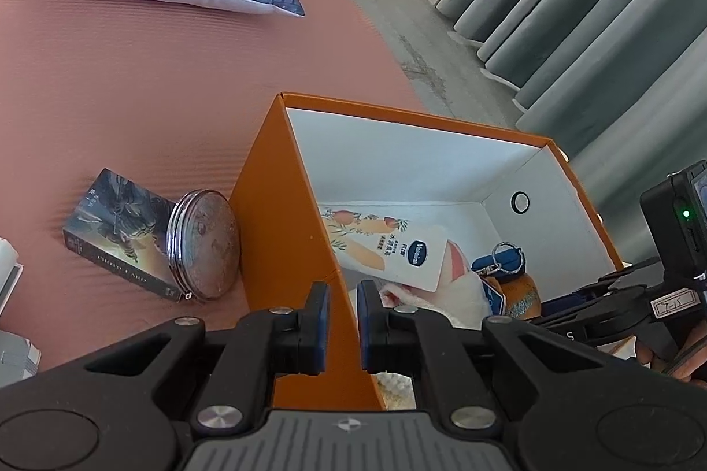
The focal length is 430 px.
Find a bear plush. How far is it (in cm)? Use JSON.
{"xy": [514, 295], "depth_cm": 30.6}
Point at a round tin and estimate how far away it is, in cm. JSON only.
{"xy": [204, 245], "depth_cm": 24.8}
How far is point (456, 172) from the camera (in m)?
0.39
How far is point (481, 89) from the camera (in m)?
0.70
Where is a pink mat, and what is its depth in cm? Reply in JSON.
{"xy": [56, 62], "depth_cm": 31.3}
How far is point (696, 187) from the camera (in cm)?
16.9
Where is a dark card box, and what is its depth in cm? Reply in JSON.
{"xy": [121, 225], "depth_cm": 24.4}
